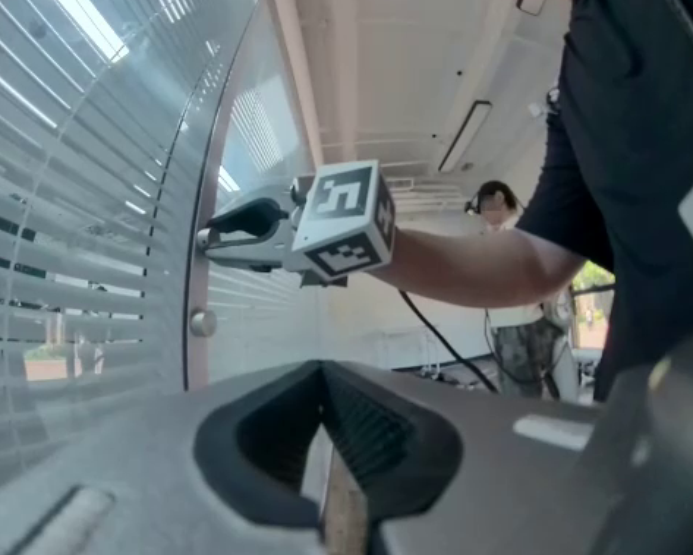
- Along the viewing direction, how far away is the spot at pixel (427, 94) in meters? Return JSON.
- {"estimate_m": 2.1}
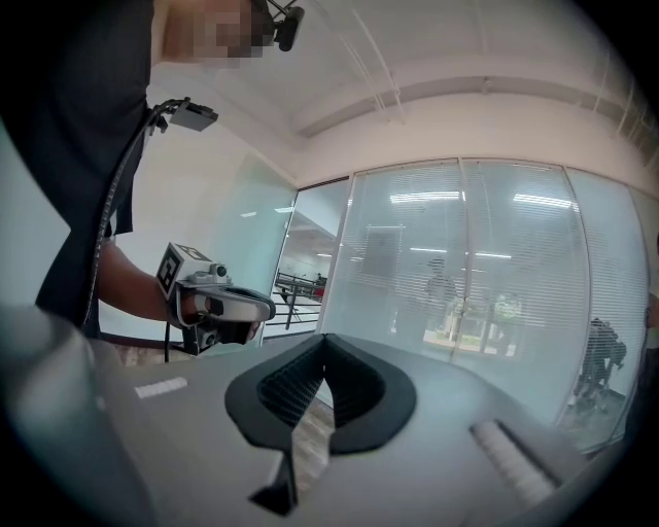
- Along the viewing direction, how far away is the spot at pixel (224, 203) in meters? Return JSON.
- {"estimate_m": 1.4}
